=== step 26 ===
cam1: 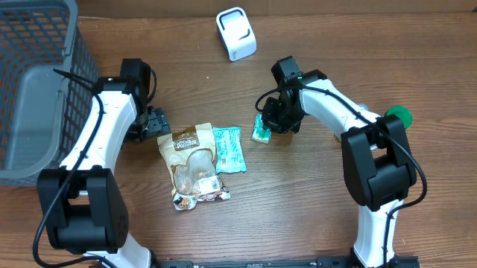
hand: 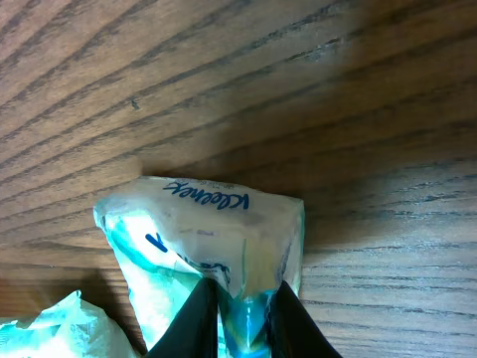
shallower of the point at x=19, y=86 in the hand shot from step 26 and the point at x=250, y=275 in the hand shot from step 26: point at x=250, y=275 in the hand shot from step 26
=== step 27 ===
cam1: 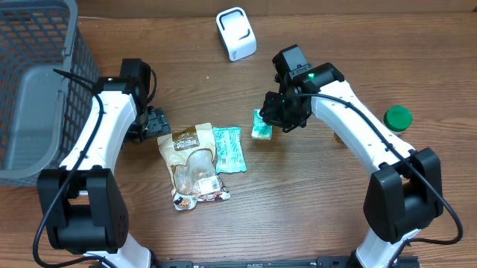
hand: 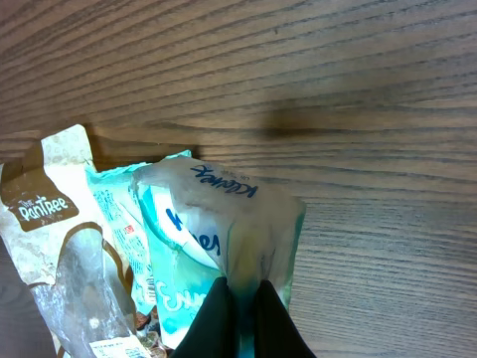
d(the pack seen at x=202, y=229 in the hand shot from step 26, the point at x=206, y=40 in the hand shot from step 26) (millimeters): 46
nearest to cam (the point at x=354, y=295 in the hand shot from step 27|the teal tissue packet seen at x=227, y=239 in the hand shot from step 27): teal tissue packet seen at x=227, y=239 in the hand shot from step 27
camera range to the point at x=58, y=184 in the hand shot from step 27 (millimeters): 250
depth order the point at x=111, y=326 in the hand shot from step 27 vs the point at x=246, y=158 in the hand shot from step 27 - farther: point at x=111, y=326 in the hand shot from step 27
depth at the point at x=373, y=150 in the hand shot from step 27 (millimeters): 169
